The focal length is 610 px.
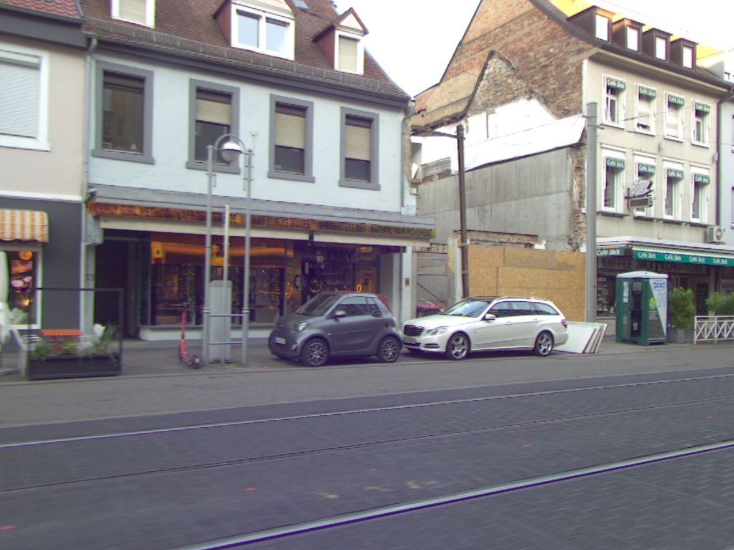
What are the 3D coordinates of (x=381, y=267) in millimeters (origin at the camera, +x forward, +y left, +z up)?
(19466, -424, 221)

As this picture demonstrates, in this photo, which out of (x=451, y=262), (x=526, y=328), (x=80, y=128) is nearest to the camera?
(x=80, y=128)

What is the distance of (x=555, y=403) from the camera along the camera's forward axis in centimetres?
774

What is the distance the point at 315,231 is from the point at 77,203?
5749mm

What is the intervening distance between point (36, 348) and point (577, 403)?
8.56m

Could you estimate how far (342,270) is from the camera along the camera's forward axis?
20975 millimetres

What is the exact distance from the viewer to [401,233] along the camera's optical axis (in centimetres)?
1734

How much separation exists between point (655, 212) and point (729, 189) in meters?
6.42

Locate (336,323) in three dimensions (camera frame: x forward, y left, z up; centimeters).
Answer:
(1310, 67, -100)

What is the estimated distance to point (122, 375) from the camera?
33.8ft

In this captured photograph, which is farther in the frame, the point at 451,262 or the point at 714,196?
the point at 714,196

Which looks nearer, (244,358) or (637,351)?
(244,358)

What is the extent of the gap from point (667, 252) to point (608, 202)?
9.51 feet

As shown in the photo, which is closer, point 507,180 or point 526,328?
point 526,328

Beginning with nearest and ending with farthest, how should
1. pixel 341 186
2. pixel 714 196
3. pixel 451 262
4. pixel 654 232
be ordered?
1. pixel 341 186
2. pixel 451 262
3. pixel 654 232
4. pixel 714 196

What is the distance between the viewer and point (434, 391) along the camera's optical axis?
8.44 meters

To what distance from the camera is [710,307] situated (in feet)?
79.0

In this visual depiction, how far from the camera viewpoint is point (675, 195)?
27082 millimetres

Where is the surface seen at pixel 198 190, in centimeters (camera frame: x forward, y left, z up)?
(1421, 393, 189)

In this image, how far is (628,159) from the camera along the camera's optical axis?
83.4 ft

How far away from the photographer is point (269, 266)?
17184mm

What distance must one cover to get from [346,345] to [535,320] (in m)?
5.63

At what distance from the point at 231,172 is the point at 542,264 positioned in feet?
39.4
